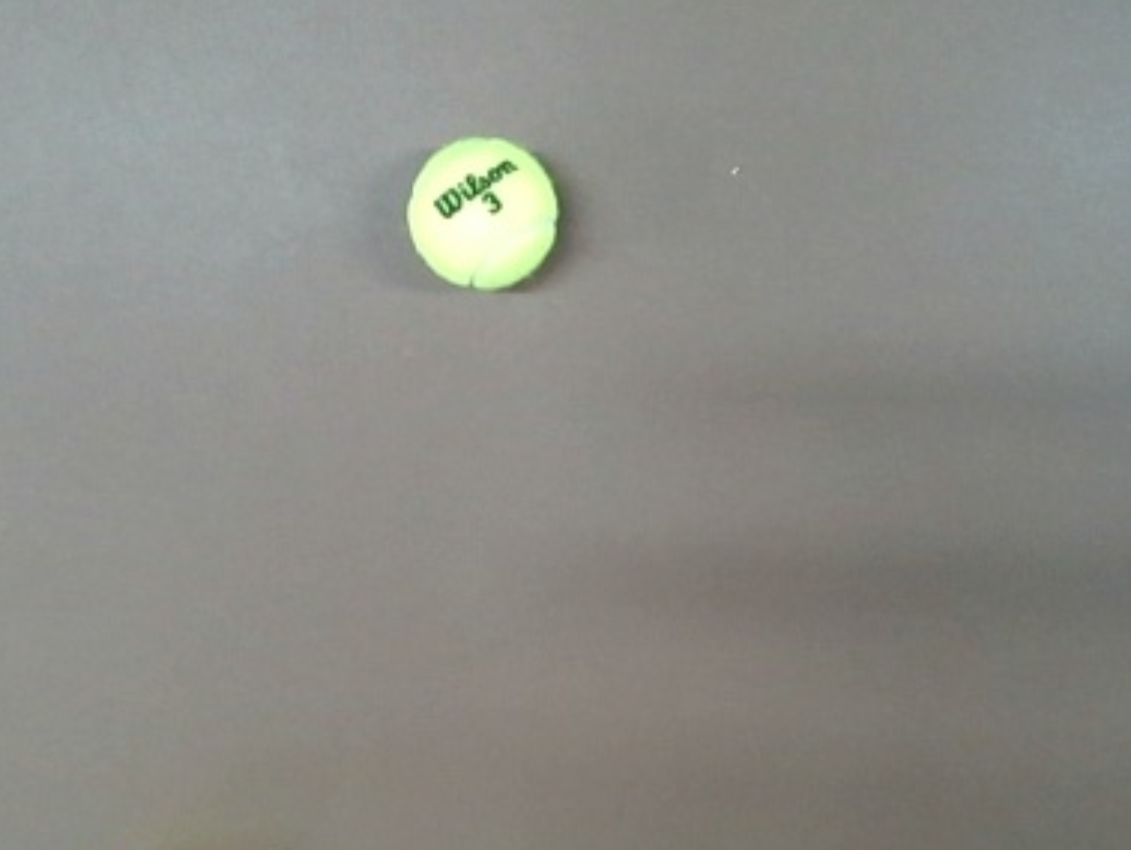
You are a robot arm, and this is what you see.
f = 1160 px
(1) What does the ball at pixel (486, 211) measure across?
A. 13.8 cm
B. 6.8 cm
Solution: B
